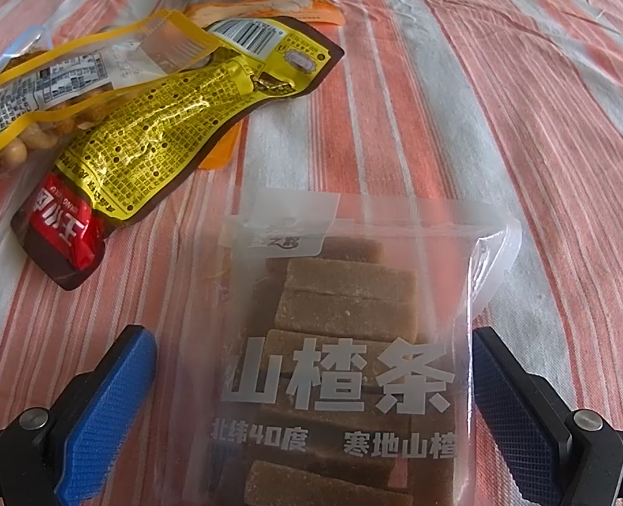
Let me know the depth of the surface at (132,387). 9.8 cm
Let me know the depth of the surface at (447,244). 11.9 cm
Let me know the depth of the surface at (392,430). 8.6 cm
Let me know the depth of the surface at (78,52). 15.2 cm
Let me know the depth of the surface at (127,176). 14.4 cm
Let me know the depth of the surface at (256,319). 10.8 cm
